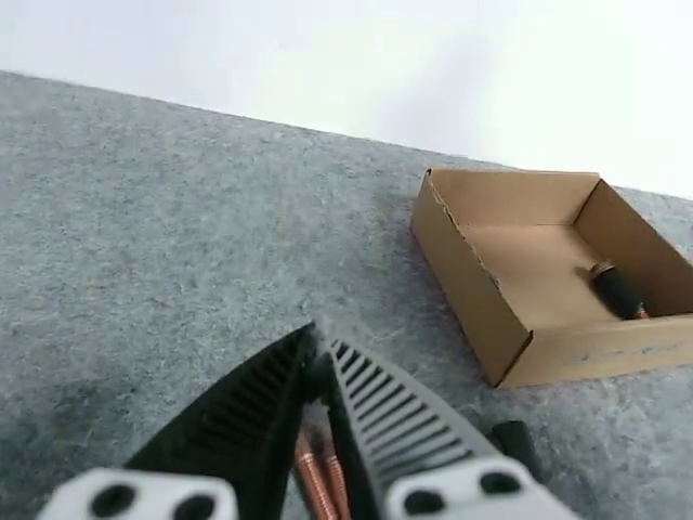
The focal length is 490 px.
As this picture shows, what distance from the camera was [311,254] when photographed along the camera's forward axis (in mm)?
332

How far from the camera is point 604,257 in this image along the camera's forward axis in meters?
0.38

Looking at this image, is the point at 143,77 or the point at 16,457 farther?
the point at 143,77

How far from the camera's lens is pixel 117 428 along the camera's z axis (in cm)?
22.5

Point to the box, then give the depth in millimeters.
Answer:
[521, 272], 352 millimeters

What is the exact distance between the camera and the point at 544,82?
42.4cm

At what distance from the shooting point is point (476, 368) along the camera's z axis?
282 mm

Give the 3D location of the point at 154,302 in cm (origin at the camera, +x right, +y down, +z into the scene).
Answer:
(-11.1, 2.4, 28.0)

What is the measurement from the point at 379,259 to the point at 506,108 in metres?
0.21

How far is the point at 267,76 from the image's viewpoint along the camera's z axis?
0.43 m

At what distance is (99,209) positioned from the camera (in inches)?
12.94

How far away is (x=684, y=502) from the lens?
9.44 inches

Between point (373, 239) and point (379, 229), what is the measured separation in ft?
0.05

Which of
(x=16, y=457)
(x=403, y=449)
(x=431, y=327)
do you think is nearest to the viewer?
(x=403, y=449)

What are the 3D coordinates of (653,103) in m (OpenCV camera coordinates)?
(0.270, -0.139, 0.433)

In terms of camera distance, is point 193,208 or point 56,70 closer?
point 193,208

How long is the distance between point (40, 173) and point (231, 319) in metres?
0.19

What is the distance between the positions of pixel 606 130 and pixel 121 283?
0.43 meters

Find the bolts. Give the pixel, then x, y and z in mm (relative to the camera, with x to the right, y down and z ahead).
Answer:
(316, 477), at (-14, 95, 216)
